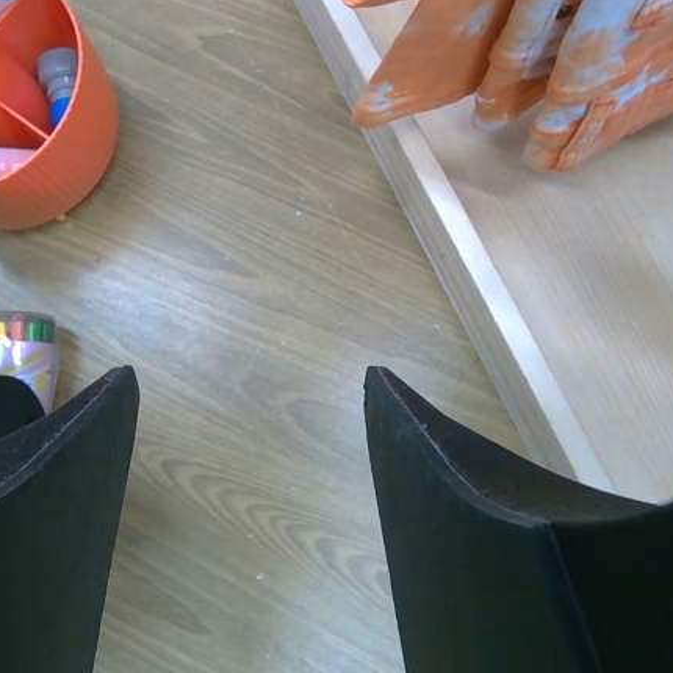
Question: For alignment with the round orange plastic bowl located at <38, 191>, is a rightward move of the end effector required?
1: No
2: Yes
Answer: 1

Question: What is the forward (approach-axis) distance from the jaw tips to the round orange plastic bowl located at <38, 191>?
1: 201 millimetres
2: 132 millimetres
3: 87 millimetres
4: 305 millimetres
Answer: 1

